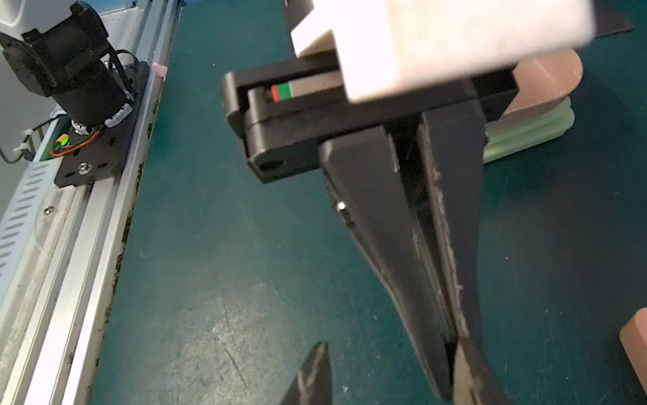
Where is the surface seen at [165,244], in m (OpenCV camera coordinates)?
(-0.148, 0.034, 0.419)

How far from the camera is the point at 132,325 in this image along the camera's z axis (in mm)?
377

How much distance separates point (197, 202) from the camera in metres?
0.443

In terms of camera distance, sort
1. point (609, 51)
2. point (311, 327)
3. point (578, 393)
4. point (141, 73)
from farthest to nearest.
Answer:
point (141, 73), point (609, 51), point (311, 327), point (578, 393)

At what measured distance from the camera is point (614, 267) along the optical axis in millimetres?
289

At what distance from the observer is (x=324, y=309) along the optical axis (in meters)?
0.337

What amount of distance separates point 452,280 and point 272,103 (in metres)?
0.072

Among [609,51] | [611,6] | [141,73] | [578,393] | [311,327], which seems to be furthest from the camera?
[141,73]

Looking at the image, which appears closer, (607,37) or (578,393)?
(578,393)

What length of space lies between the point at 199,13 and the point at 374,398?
666 millimetres

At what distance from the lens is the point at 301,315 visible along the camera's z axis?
340mm

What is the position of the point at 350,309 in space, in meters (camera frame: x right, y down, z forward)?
(0.025, 0.078, 0.331)

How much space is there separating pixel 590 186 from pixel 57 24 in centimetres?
56.7

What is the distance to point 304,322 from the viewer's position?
0.336 m

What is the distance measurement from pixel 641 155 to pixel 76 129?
2.097ft

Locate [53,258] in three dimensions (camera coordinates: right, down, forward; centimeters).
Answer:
(-26.0, 4.7, 44.5)

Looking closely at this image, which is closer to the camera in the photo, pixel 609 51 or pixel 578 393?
pixel 578 393

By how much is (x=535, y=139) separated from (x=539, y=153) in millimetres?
24

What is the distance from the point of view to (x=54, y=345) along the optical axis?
1.268 ft

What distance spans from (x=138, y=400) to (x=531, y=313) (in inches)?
11.84

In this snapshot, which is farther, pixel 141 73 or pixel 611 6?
pixel 141 73

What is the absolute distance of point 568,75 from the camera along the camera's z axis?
326 mm

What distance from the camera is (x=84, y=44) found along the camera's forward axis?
473 millimetres
